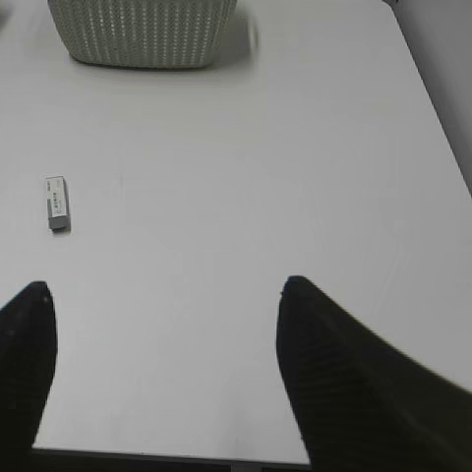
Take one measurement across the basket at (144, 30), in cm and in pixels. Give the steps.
Real size ≈ 17.1 cm
Edge pixels: (59, 34), (221, 34)
Size in the image = 221 − 59 = 162 px
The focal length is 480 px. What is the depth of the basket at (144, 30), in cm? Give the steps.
Depth = focal length × real size ÷ size in the image = 480 × 17.1 ÷ 162 = 50.7 cm
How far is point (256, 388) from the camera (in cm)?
33.2
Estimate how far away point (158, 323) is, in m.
0.358
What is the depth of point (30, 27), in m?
0.582
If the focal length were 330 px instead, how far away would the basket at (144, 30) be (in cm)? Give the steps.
Depth = focal length × real size ÷ size in the image = 330 × 17.1 ÷ 162 = 34.8 cm
